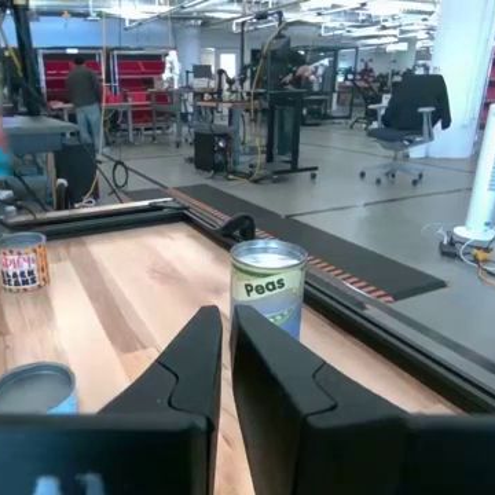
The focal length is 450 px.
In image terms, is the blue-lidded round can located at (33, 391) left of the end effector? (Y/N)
Y
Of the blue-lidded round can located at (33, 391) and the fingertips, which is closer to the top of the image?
the fingertips
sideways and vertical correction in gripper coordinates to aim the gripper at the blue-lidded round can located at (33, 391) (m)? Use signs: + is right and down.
(-0.133, 0.171)
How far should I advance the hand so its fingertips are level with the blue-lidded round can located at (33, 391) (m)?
0.194
